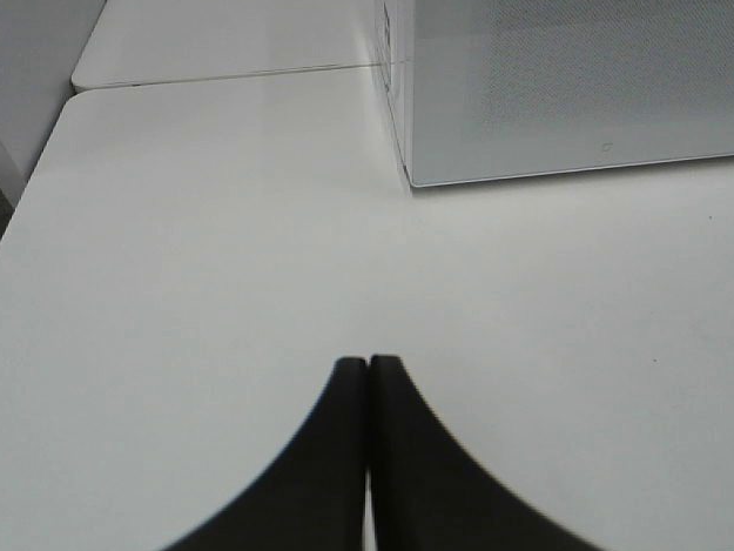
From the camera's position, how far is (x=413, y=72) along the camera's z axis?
382 mm

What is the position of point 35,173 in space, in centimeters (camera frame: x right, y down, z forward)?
(-30.0, -9.3, 52.5)

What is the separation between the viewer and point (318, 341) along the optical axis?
393 mm

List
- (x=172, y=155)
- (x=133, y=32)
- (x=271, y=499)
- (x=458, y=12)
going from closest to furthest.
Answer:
(x=271, y=499), (x=458, y=12), (x=172, y=155), (x=133, y=32)

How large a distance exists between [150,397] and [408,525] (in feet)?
1.123

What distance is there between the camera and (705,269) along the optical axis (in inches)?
16.14

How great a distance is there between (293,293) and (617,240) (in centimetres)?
24.3

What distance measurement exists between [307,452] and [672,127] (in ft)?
1.455

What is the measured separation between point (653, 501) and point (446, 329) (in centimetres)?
14.9

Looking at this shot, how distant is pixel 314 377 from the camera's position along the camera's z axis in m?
0.375

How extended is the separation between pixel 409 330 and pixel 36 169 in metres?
0.379

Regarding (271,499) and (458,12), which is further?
(458,12)

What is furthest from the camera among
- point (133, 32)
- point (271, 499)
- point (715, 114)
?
point (133, 32)

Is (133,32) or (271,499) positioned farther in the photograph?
(133,32)

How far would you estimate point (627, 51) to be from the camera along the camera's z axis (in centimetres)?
37.8

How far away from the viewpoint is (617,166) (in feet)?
1.507

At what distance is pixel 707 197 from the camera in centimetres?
45.3

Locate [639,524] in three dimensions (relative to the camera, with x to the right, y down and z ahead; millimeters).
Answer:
(142, 129, 311)

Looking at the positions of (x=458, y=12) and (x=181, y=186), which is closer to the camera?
(x=458, y=12)

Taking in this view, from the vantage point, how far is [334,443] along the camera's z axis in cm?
8.5

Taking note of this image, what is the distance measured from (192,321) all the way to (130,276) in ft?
0.229

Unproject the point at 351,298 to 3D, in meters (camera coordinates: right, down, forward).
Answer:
(-0.011, 0.017, 0.413)

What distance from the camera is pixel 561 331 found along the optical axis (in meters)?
0.386
